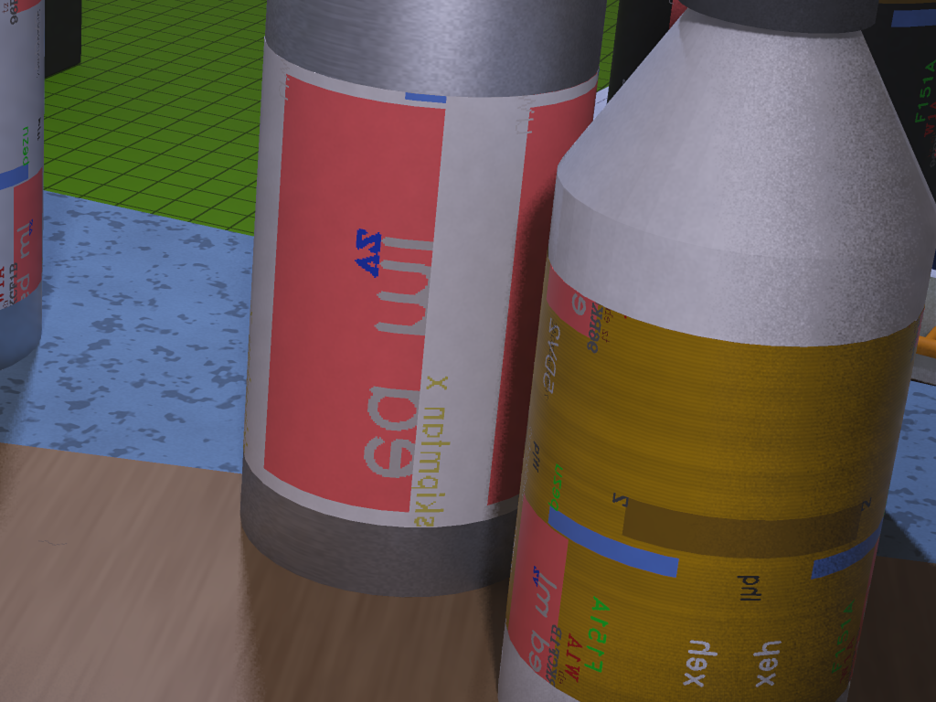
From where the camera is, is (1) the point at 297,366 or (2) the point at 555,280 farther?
(1) the point at 297,366

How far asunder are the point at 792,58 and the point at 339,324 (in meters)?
0.10

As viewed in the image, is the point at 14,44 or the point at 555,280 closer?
the point at 555,280

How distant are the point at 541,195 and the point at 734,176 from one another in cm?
7.1

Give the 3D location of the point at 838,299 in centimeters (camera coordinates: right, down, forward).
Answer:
(5.4, -0.7, 28.9)

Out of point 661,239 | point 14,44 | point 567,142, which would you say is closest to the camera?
point 661,239

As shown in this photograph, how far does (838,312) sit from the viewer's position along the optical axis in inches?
11.42

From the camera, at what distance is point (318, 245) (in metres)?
0.35

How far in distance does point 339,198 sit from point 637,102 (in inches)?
2.73

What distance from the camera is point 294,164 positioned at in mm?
352

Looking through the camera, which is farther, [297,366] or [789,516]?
[297,366]

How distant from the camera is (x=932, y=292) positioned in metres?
1.22

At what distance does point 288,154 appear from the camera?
35.3 centimetres

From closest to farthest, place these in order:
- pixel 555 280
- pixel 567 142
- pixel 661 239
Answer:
1. pixel 661 239
2. pixel 555 280
3. pixel 567 142

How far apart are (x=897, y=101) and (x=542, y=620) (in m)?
0.12

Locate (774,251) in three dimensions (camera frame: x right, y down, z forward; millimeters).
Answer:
(44, -14, 285)

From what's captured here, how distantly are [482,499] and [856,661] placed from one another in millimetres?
76

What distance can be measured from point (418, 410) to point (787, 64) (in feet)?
0.34

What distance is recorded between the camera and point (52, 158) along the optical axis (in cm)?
256.0

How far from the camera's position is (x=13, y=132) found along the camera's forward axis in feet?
1.42

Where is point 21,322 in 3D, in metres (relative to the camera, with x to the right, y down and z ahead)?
(-0.102, -0.007, 0.455)

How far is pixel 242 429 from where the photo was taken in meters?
0.44

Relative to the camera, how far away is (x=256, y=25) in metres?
3.27
